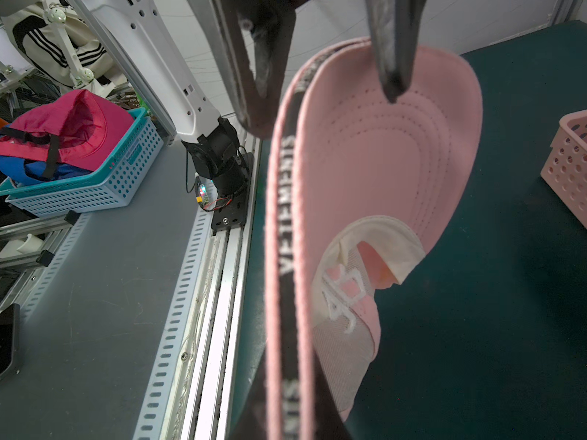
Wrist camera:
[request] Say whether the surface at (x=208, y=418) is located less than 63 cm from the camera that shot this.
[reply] Yes.
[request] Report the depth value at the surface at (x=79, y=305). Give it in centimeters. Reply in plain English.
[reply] The camera is separated from the surface at (x=79, y=305) by 45.8 cm.
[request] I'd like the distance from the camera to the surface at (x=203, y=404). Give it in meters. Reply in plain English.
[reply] The surface at (x=203, y=404) is at a depth of 0.313 m.
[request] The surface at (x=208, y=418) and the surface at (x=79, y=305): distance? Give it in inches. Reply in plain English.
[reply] The Euclidean distance from the surface at (x=208, y=418) to the surface at (x=79, y=305) measures 13.8 in.
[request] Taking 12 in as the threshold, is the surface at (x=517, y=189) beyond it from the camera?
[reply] Yes.
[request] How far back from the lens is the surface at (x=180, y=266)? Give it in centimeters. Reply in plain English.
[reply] The surface at (x=180, y=266) appears at a camera distance of 45.5 cm.
